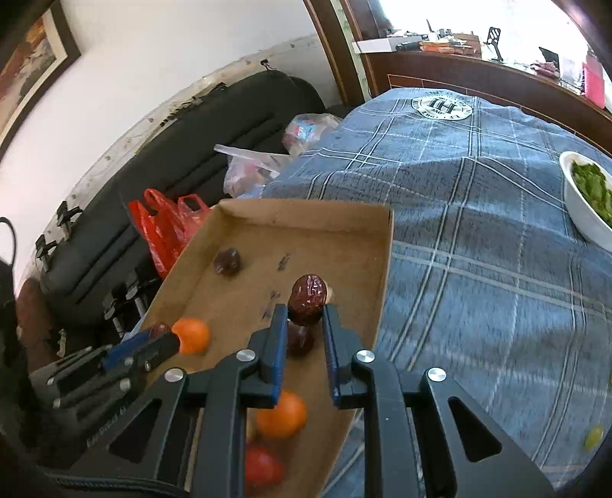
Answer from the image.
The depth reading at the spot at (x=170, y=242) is 84.1 cm.
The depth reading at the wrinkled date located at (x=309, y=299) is 12.4 cm.
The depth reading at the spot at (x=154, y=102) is 81.3 cm.
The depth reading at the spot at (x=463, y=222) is 18.4 cm.
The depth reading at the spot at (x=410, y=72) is 62.2 cm.
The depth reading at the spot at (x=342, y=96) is 110.2 cm.
